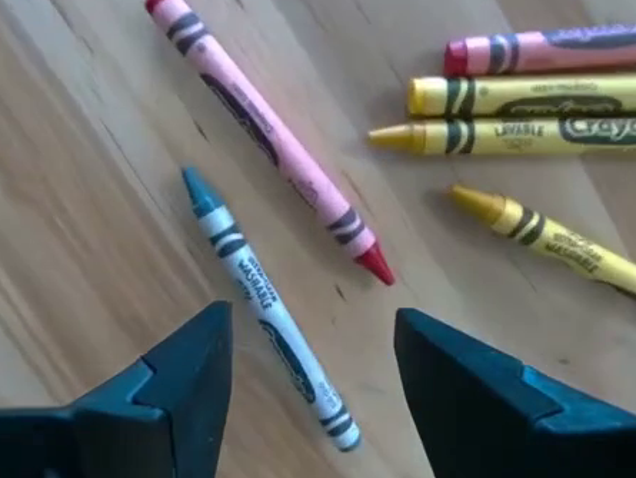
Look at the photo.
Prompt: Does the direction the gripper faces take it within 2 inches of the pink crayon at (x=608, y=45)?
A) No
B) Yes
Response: A) No

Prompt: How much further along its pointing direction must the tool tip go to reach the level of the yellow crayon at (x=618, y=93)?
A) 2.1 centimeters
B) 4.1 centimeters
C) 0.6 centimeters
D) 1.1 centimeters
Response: A) 2.1 centimeters

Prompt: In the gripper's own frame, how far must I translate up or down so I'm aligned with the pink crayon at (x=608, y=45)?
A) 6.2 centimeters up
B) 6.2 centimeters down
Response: A) 6.2 centimeters up

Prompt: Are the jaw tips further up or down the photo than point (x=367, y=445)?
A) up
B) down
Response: A) up

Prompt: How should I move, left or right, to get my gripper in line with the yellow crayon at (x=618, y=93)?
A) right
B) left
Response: A) right

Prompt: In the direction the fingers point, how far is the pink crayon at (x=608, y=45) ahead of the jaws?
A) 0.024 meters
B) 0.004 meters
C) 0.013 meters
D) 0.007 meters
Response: A) 0.024 meters

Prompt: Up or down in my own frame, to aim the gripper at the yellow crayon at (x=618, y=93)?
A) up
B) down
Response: A) up

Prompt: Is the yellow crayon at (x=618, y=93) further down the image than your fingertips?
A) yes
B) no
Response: B) no

